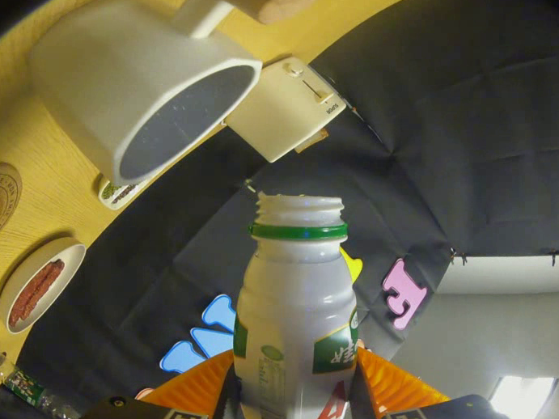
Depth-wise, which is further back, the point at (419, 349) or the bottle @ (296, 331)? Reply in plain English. In terms of distance to the camera, between the point at (419, 349) and the bottle @ (296, 331) the larger belongs to the point at (419, 349).
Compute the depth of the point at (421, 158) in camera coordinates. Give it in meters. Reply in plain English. The depth of the point at (421, 158) is 1.137 m.
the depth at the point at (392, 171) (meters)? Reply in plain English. In camera coordinates, the point at (392, 171) has a depth of 1.269 m.
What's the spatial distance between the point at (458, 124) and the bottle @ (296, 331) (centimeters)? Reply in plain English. The distance separating the point at (458, 124) and the bottle @ (296, 331) is roughly 117.5 cm.
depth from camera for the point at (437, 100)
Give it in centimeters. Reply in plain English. Along the camera's viewing axis, the point at (437, 100) is 84.7 cm out.
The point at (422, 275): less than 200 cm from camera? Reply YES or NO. YES
